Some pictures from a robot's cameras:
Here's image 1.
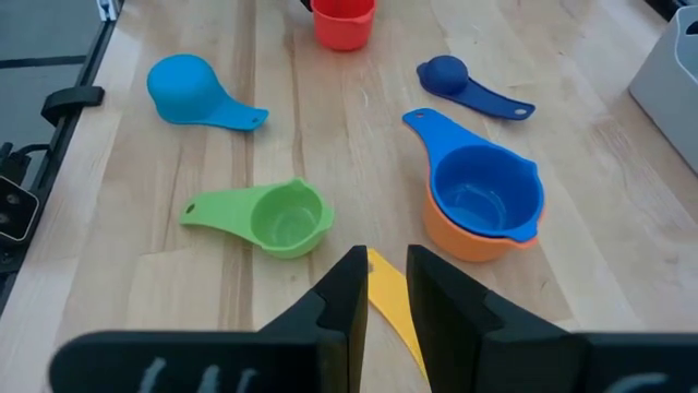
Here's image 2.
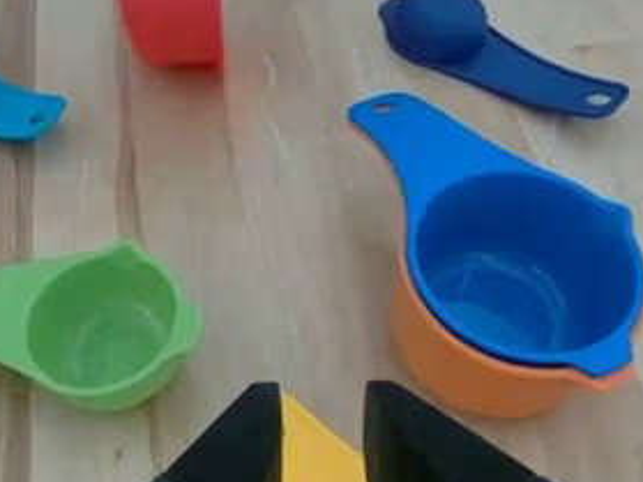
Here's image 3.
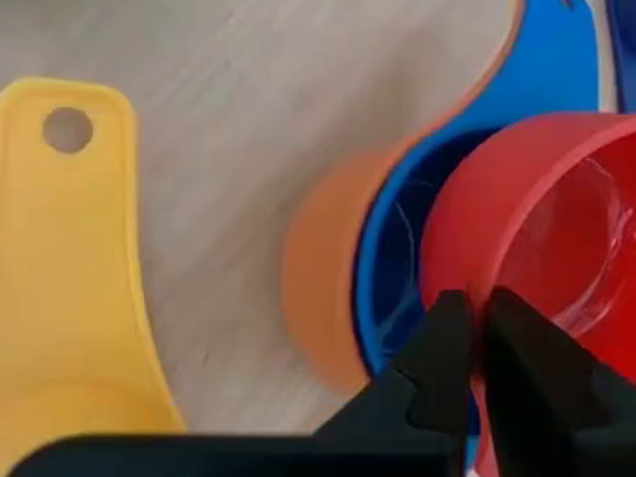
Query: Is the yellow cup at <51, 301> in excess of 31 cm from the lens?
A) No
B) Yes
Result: A
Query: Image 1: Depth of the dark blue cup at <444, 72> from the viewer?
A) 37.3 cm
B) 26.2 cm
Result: A
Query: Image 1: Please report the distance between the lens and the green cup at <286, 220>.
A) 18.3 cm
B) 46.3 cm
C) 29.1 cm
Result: C
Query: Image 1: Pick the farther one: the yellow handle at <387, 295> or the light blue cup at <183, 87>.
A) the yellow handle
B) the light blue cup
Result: B
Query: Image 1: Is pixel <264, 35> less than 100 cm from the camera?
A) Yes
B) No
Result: A
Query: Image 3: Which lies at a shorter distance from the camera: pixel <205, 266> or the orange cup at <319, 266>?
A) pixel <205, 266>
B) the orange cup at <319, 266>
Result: B
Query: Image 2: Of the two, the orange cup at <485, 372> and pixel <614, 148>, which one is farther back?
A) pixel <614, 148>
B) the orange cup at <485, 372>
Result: A
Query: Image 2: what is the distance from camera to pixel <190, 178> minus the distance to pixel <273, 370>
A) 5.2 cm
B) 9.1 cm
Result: A
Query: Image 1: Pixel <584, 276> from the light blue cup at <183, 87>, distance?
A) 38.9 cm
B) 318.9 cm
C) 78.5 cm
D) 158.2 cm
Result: A
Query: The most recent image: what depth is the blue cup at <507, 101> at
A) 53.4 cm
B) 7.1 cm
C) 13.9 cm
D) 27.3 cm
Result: C
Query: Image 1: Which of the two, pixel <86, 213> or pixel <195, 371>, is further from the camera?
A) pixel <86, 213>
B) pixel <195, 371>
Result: A
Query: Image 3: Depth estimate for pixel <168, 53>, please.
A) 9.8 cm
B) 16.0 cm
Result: B
